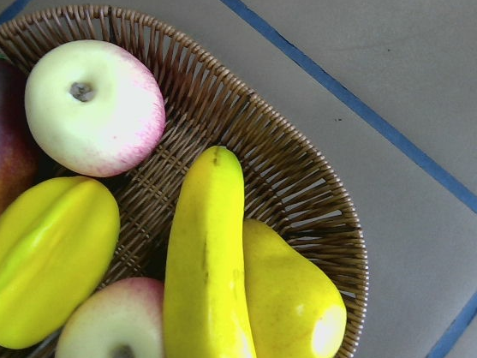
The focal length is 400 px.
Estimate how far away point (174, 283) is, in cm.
20.0
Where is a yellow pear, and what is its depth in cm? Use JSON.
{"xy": [295, 306], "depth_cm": 20.2}
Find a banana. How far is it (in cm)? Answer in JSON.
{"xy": [206, 320], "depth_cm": 18.2}
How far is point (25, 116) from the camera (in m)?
0.239
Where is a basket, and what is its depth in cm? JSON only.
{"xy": [295, 192], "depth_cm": 26.7}
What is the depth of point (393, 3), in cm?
30.7
